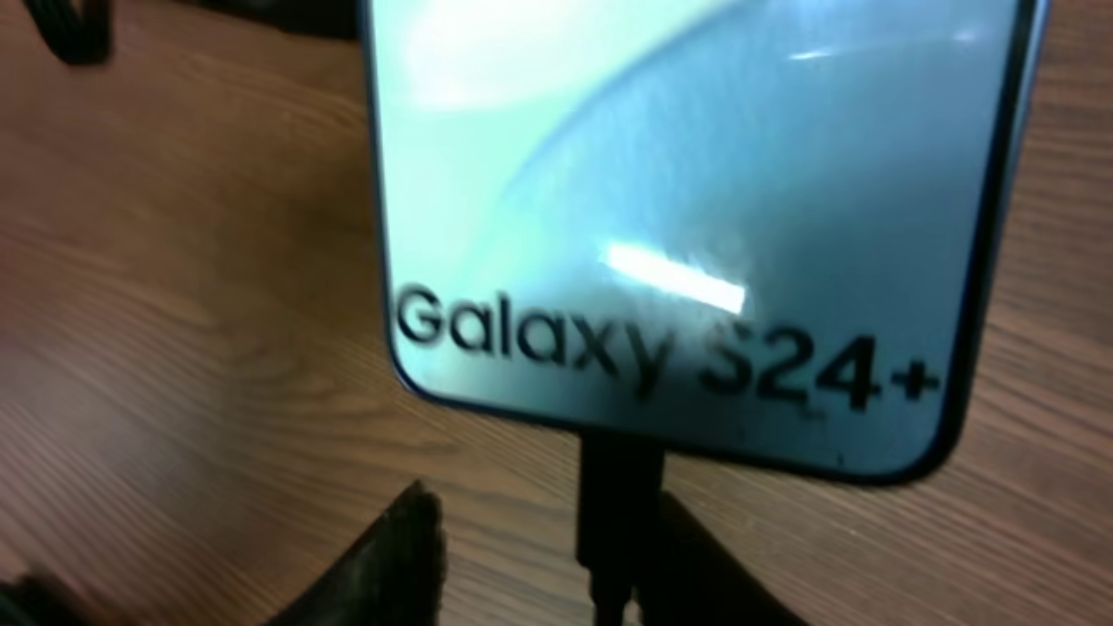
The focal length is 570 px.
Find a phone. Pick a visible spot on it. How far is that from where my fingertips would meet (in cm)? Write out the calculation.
Where the fingertips would meet: pixel (550, 517), depth: about 9.5 cm
Phone: pixel (693, 181), depth: about 6.0 cm
Forward = object depth - fingertip depth = 6.0 - 9.5 = -3.5 cm
Right of the fingertips: about 1.5 cm
Down from the fingertips: about -4.9 cm
Total distance = sqrt(forward^2 + right^2 + down^2) = sqrt((-3.5)^2 + 1.5^2 + (-4.9)^2) = 6.2 cm
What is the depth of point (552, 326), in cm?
7.1
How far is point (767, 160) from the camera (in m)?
0.057
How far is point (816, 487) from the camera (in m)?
0.251
